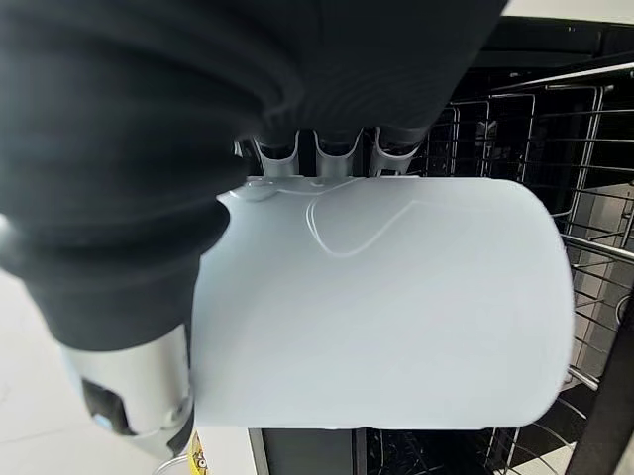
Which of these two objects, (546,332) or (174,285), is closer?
(174,285)

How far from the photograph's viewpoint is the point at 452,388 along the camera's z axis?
98mm

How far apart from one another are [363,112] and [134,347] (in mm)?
70

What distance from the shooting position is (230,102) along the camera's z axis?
0.05 m

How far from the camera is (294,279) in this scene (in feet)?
0.31

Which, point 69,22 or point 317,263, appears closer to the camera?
point 69,22

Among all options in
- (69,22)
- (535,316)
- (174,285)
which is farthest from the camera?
(535,316)

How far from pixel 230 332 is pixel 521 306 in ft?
0.28

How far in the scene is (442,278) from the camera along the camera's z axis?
0.09m

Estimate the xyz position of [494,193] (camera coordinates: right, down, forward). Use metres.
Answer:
(0.062, -0.020, 0.100)

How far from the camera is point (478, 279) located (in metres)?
0.09

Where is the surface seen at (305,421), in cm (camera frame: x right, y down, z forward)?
(0.1, 5.7, 10.6)

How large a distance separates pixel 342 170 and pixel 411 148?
0.04 metres

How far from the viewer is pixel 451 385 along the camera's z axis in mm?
97

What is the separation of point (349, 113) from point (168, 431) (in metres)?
0.09

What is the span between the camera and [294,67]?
0.06 meters

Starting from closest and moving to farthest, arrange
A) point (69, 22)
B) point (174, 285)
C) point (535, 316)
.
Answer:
1. point (69, 22)
2. point (174, 285)
3. point (535, 316)

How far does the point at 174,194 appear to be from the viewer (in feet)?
0.17

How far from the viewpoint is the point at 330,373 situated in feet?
0.32

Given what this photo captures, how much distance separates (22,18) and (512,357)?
12.6 centimetres

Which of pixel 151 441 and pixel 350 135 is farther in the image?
pixel 350 135

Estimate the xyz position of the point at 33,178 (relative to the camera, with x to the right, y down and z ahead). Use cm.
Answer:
(-3.8, -1.1, 4.4)

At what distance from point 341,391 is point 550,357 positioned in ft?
0.20
